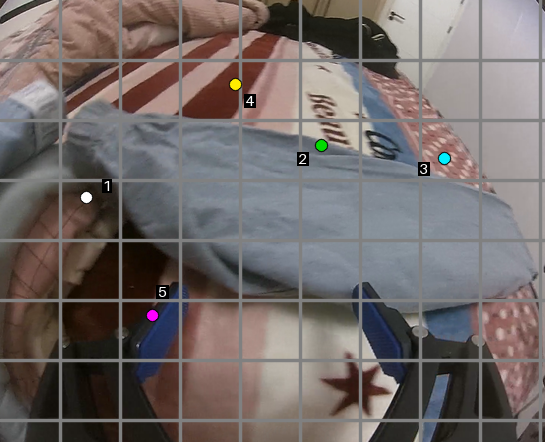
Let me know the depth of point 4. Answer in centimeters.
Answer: 33.3cm
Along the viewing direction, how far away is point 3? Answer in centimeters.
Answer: 35.1cm
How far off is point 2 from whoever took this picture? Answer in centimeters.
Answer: 23.5cm
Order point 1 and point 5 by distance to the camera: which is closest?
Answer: point 5
